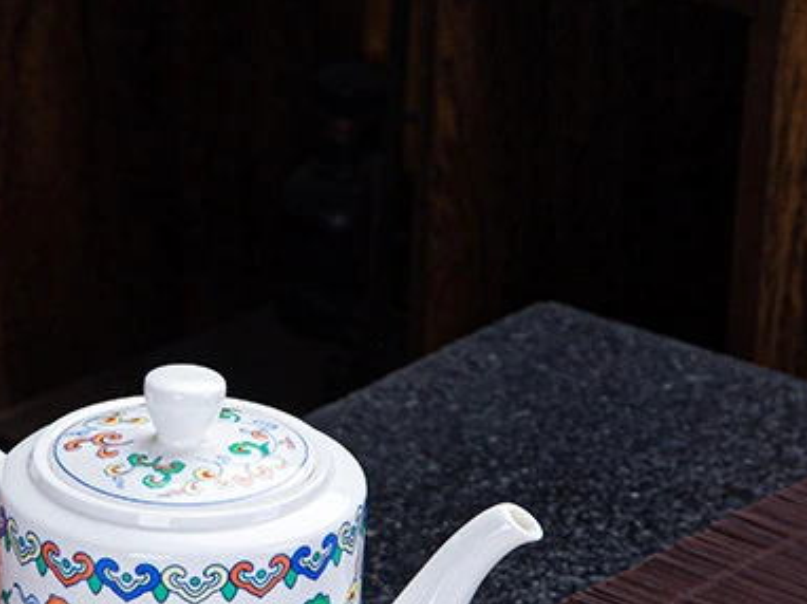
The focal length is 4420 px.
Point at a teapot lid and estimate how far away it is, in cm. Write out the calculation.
Position in the image: (180, 455)
Opposite edges: (32, 455), (328, 457)
Apparent size = √((328 - 32)² + (457 - 455)²) = 296 px
Physical size ≈ 8.5 cm
Distance = focal length · physical size / apparent size = 4420 · 8.5 / 296 = 126.9 cm
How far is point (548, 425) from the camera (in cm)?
176.9
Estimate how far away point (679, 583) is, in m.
1.613
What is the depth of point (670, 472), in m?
1.723
